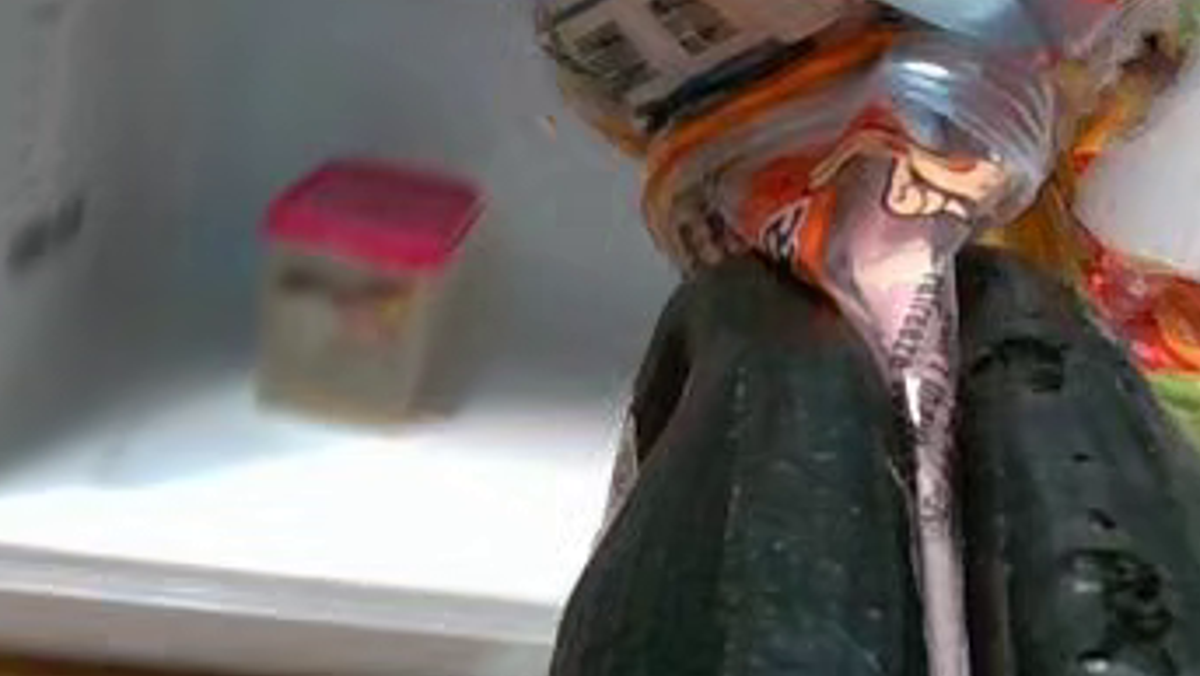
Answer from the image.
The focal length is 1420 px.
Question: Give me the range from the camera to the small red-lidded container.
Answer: 17.8 inches

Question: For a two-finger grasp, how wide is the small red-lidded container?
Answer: 2.2 inches

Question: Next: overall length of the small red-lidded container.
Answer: 3.6 inches

